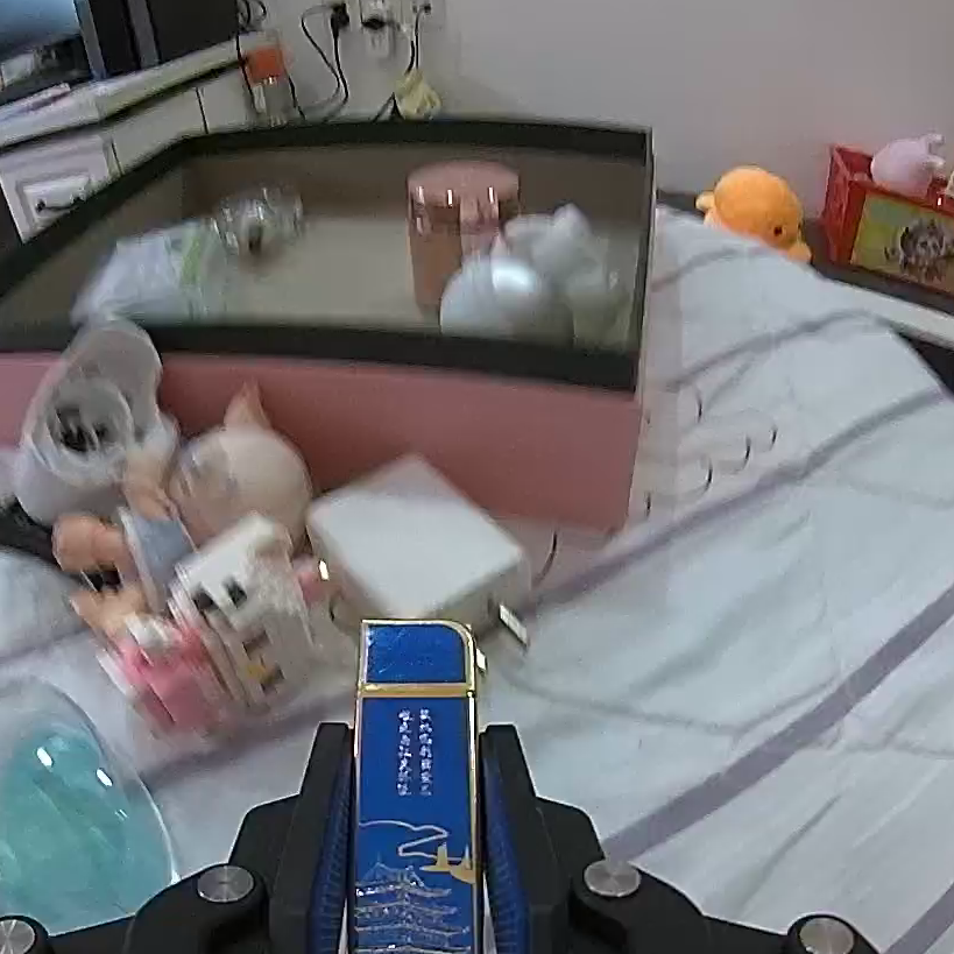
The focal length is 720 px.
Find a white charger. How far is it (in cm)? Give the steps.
Position in the image: (408, 545)
Endpoints: (339, 490), (493, 625)
Span in the image = sqrt((493 - 339)**2 + (625 - 490)**2) = 205 px
Actual span ~ 5.5 cm
Depth = focal length * actual span / span in the image = 720 * 5.5 / 205 = 19.3 cm
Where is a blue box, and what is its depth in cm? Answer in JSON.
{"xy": [414, 930], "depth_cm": 8.6}
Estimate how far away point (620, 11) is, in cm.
94.2
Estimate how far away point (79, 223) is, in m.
0.32
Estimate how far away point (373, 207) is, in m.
0.37
